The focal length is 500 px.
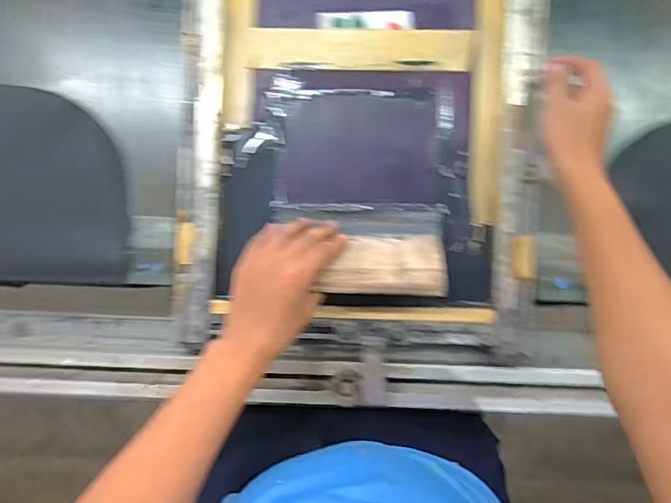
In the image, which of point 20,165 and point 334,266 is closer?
point 334,266

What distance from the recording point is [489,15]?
54.0 centimetres

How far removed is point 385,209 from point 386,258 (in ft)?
0.277

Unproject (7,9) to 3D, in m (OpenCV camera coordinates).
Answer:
(-0.379, -0.281, 0.592)

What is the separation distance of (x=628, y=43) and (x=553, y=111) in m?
0.207

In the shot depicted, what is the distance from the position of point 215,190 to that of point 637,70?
0.512m

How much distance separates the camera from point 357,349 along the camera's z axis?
55.7cm

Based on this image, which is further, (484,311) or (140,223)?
(140,223)

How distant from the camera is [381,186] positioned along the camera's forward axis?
1.919 feet

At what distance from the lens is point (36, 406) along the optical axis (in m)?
1.360

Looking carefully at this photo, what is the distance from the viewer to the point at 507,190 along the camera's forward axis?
53.9cm

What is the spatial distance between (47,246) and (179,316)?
0.593ft

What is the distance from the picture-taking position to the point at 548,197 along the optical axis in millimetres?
520

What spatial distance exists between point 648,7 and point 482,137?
0.249 metres

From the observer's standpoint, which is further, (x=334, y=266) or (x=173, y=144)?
(x=173, y=144)

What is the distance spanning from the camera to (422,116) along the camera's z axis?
0.567 m

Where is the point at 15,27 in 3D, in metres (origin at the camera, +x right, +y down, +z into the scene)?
(-0.370, -0.261, 0.594)

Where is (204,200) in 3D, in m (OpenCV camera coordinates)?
(-0.147, -0.057, 0.566)

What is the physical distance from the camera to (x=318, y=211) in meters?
0.576

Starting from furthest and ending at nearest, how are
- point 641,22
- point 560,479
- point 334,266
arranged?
point 560,479 → point 641,22 → point 334,266

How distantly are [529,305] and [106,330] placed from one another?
49.8cm

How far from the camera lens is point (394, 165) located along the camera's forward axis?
22.82 inches

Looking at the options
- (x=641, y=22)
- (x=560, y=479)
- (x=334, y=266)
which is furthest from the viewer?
(x=560, y=479)
